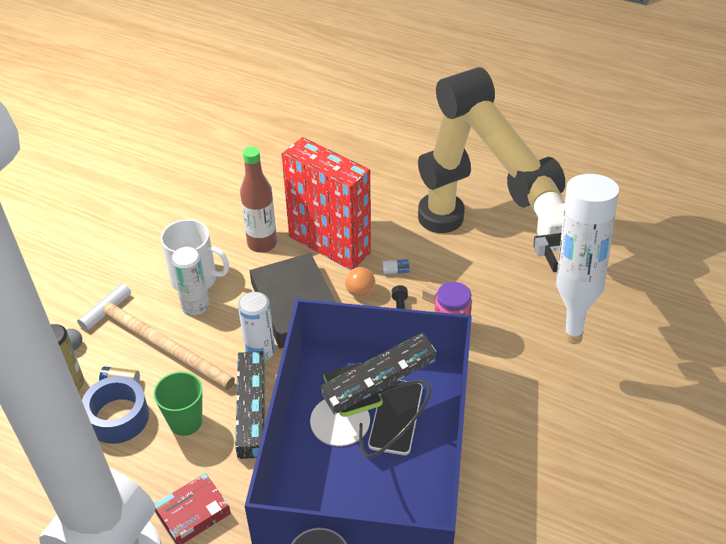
What distance is the bottle @ x=585, y=246 from the camera at in metres? Reply in plain English.
Answer: The bottle @ x=585, y=246 sits about 1.44 meters away.
What depth does the camera see the surface at x=258, y=367 at in metres? Reply in plain English.
Answer: Close to 1.63 meters.
depth from camera for the cup @ x=180, y=397
Give it in metres. Reply in plain English.
Answer: Somewhere near 1.59 meters.
How far is the box @ x=378, y=372 from where the picture was taken in metres? Reply in plain English.
Answer: About 1.52 meters from the camera.
